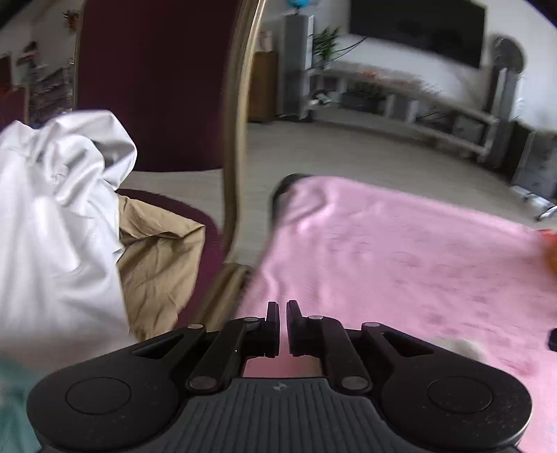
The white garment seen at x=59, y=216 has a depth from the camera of 0.1 meters.
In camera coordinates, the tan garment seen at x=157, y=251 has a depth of 0.2 meters.
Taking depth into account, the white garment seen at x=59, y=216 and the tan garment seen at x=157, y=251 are 0.1 meters apart.
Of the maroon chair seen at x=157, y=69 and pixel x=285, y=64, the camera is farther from pixel x=285, y=64.
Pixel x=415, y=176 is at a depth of 1.4 meters.
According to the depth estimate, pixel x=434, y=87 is 1.6 meters from the camera.
